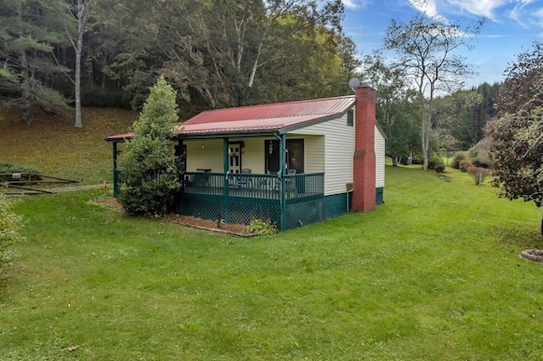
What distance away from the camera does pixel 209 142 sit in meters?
16.4

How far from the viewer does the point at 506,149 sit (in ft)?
32.7

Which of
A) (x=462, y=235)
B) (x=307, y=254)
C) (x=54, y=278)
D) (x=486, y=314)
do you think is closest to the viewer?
(x=486, y=314)

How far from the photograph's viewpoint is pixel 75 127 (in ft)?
89.5

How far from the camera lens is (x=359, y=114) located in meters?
14.5

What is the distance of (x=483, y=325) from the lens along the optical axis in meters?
5.29

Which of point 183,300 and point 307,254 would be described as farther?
point 307,254

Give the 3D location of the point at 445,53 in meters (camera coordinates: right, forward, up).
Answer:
(16.90, 34.14, 12.36)

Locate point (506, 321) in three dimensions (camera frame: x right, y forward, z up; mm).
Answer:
(3601, 5419, -2165)

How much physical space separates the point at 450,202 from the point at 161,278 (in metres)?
15.8

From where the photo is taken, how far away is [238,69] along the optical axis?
87.2 feet

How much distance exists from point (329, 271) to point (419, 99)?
3481 centimetres

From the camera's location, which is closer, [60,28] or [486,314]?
[486,314]

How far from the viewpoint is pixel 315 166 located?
13312 mm

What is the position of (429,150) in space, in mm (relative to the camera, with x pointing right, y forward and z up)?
(16994, 37931, 3221)

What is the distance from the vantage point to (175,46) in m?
26.1

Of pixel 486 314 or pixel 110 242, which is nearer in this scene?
pixel 486 314

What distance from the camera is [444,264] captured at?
26.5ft

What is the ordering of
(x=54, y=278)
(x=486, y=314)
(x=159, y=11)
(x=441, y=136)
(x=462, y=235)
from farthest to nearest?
(x=441, y=136) → (x=159, y=11) → (x=462, y=235) → (x=54, y=278) → (x=486, y=314)

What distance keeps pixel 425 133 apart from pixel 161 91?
30.6m

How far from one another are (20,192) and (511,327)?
17.7 m

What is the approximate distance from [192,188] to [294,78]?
19749 millimetres

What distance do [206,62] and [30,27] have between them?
37.5 feet
